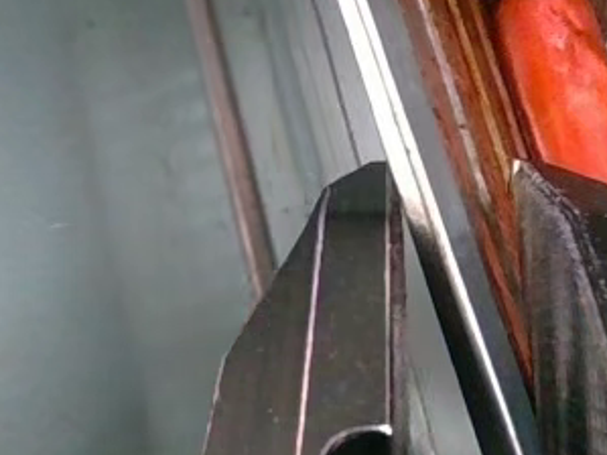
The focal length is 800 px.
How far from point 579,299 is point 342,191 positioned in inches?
1.05

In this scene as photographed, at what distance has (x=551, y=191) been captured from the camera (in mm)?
83

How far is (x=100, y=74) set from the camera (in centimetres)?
21.8

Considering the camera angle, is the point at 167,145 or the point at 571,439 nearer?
the point at 571,439

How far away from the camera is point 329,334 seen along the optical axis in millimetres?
68

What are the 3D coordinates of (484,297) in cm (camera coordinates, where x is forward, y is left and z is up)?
(8.6, -1.9, -0.7)

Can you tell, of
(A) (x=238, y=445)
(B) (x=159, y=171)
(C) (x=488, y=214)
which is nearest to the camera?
(A) (x=238, y=445)

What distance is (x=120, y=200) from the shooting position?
0.212m

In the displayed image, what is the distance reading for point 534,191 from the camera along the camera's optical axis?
0.285ft

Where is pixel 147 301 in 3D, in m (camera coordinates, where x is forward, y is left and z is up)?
(0.210, 0.040, -0.019)

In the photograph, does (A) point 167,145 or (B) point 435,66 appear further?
(A) point 167,145

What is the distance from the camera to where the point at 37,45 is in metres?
0.201

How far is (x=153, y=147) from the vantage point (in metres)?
0.227

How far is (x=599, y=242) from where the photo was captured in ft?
0.243

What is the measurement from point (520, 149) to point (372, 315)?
0.064m

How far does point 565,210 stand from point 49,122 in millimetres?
150

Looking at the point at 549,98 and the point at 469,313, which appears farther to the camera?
the point at 549,98

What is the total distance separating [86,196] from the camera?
0.203 meters

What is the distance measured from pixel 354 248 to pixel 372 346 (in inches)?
0.49

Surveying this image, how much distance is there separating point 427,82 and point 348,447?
0.053m

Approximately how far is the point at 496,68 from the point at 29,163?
0.375ft

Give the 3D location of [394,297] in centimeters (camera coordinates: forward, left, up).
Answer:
(7.1, -0.8, -0.6)

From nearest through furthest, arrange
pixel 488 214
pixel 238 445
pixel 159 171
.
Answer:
1. pixel 238 445
2. pixel 488 214
3. pixel 159 171
